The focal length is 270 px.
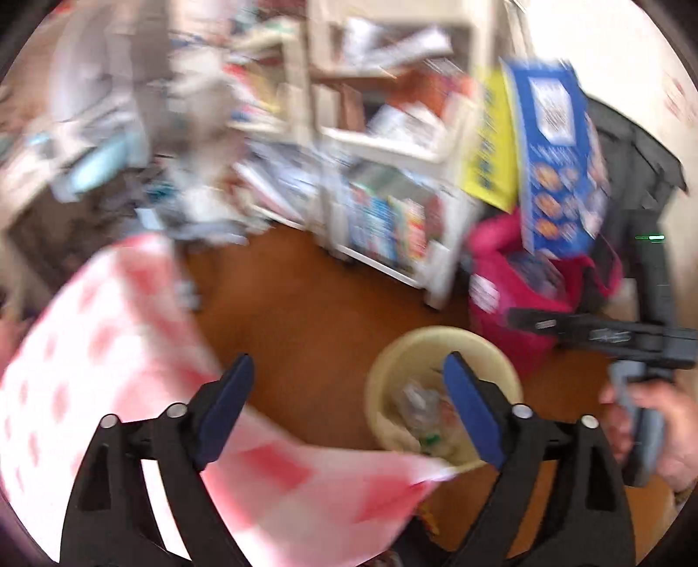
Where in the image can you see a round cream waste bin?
(436, 333)

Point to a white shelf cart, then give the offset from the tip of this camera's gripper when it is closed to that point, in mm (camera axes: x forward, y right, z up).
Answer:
(393, 196), offset (476, 109, 241)

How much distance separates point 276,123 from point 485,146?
1.582 feet

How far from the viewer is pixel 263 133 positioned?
642 mm

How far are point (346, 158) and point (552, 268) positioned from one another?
52.6 centimetres

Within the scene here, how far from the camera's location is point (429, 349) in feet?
1.235

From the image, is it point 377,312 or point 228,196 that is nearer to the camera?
point 377,312

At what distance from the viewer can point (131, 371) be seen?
167mm

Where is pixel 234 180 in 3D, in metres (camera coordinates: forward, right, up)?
(0.781, -0.369, 0.337)

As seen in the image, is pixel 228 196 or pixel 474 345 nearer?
pixel 474 345

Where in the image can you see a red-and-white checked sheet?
(109,348)

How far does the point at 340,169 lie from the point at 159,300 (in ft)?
1.575

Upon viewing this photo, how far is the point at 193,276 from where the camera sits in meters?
0.823

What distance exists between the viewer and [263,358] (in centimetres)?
61.3

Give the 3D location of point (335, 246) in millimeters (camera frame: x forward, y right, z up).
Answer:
(730, -32, 101)

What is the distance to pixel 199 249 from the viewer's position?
919mm

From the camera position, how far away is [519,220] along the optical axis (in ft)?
0.986

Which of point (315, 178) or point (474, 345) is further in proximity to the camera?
point (315, 178)

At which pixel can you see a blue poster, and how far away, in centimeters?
(558, 152), 20.7 centimeters

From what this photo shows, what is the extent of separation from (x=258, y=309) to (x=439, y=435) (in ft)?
1.804

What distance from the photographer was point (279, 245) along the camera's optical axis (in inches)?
35.21

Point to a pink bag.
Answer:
(501, 305)
